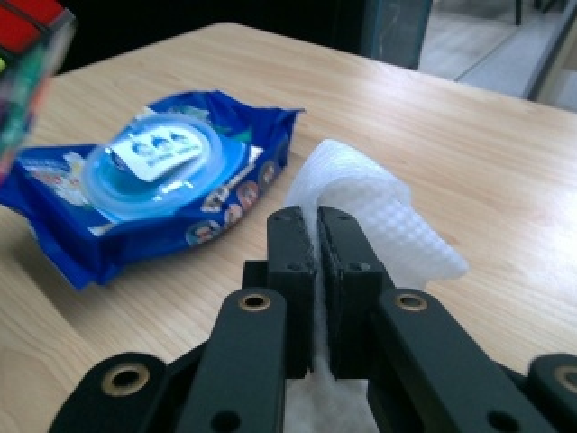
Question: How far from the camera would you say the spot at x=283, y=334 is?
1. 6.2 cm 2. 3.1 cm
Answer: 1

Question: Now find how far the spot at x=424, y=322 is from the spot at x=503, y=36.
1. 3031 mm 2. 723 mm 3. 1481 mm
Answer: 1

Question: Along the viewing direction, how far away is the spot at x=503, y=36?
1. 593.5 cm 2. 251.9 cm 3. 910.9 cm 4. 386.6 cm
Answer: 2

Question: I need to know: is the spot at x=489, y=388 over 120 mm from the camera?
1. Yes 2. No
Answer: 2

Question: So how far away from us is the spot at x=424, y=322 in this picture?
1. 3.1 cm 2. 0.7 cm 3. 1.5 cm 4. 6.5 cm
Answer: 4

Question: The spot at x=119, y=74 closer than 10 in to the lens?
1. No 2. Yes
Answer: 1

